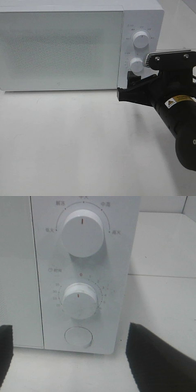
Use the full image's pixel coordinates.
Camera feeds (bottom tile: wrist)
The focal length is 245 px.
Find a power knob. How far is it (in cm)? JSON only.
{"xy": [82, 233], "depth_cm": 18.9}
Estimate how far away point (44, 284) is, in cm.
23.2
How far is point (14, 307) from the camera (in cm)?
25.3
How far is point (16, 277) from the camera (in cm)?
23.3
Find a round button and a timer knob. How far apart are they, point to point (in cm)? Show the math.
Round button: at (79, 336), depth ≈ 26.2 cm
Timer knob: at (80, 300), depth ≈ 22.1 cm
Gap in the image plane ≈ 4.0 cm
Depth gap = 26.2 − 22.1 = 4.1 cm
Total distance = √(gap in the image plane² + depth gap²) = √(4.0² + 4.1²) = 5.7 cm
